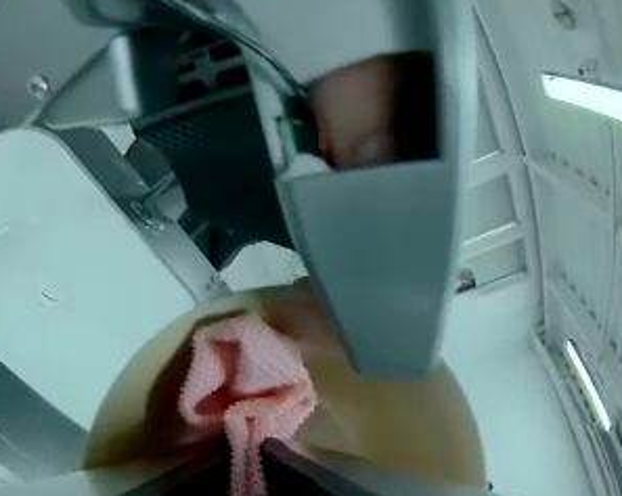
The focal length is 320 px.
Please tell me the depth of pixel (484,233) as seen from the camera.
395.3cm
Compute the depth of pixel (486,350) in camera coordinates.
483.4cm
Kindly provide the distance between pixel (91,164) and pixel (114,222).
11.1cm
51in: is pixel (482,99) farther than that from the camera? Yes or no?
Yes
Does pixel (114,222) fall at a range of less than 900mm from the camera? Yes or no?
Yes
